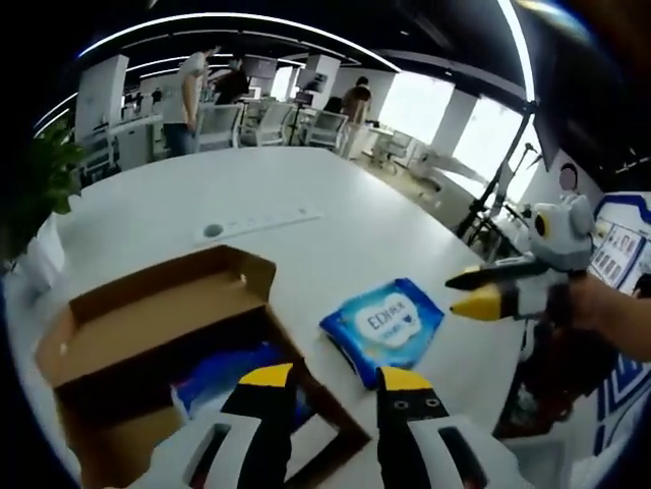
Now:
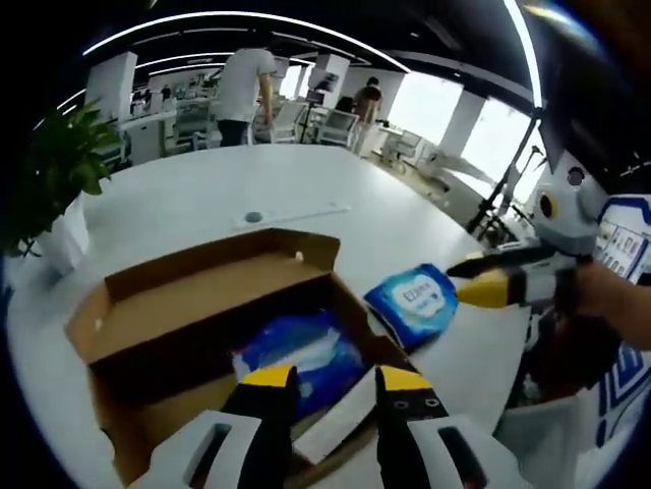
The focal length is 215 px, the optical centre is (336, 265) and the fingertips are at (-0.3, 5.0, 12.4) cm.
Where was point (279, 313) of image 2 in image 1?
[218, 347]
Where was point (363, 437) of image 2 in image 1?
[328, 468]
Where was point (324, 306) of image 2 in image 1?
[268, 338]
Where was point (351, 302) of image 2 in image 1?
[286, 340]
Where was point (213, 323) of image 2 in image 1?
[160, 353]
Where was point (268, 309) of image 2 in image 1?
[208, 341]
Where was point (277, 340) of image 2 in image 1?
[212, 378]
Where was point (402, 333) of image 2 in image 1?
[362, 369]
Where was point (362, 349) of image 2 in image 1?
[307, 391]
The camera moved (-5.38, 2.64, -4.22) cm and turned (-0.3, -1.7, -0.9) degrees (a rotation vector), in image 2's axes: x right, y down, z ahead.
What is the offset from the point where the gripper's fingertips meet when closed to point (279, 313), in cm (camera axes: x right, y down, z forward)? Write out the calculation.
In image 1: (218, 347)
Lens distortion: too large to triangulate
Depth ≈ 22.1 cm
Right of the camera ≈ -6.2 cm
Down from the camera ≈ 5.1 cm
From the fingertips = (right, down, depth) − fingertips = (-6.2, 5.1, 22.1) − (-0.3, 5.0, 12.4) = (-5.9, 0.1, 9.7) cm
If I closed now, would that point be between the fingertips? no
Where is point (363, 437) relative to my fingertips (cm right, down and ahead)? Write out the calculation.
In image 1: (328, 468)
Lens distortion: too large to triangulate
Depth ≈ 19.0 cm
Right of the camera ≈ 3.1 cm
Down from the camera ≈ 20.0 cm
From the fingertips = (right, down, depth) − fingertips = (3.1, 20.0, 19.0) − (-0.3, 5.0, 12.4) = (3.4, 15.0, 6.6) cm
If I closed now, would that point be between the fingertips? no
